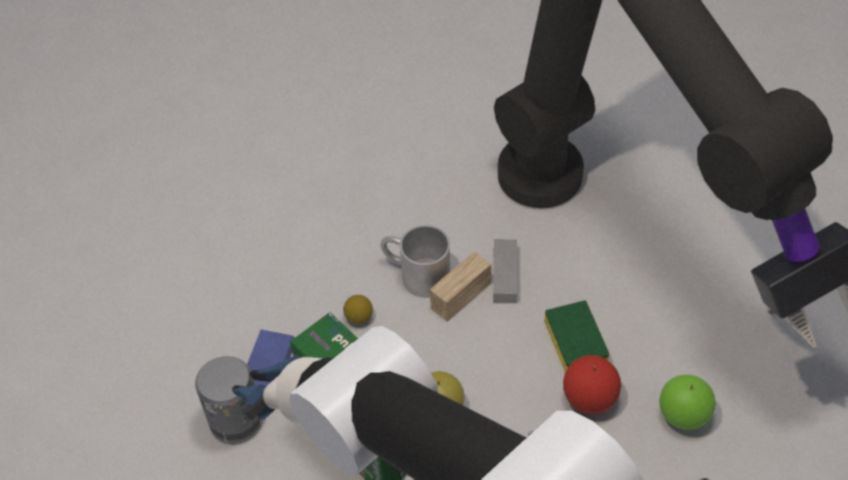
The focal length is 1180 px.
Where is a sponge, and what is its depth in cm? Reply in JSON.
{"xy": [574, 333], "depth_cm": 164.5}
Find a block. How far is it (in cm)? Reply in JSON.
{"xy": [460, 286], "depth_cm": 167.5}
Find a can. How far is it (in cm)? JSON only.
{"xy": [223, 401], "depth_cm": 150.3}
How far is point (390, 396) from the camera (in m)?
0.991
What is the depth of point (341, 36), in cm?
207.3
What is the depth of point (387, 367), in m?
1.047
